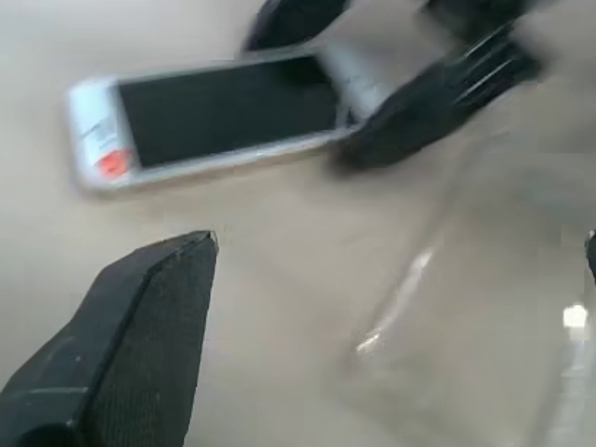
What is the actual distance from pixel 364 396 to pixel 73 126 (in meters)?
0.135

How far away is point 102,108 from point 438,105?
0.118m

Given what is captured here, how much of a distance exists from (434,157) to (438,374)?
8.7 cm

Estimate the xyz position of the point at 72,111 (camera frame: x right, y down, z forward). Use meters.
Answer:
(-0.079, -0.039, 0.210)

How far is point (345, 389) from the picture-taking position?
15.1 cm

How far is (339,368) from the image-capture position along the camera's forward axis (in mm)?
155

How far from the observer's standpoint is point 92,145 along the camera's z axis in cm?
20.0

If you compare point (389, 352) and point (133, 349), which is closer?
point (133, 349)

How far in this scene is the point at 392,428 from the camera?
0.146 meters

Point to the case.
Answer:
(497, 339)

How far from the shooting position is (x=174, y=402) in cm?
8.1

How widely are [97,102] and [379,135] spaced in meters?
0.101

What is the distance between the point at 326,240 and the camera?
18.5cm

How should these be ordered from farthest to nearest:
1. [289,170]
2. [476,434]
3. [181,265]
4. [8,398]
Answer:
[289,170] > [476,434] > [181,265] > [8,398]

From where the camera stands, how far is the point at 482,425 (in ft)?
0.486

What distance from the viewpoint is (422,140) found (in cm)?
19.6

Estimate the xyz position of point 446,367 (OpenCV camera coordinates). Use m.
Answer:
(0.042, 0.041, 0.159)

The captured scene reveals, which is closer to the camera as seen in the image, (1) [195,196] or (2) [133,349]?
(2) [133,349]
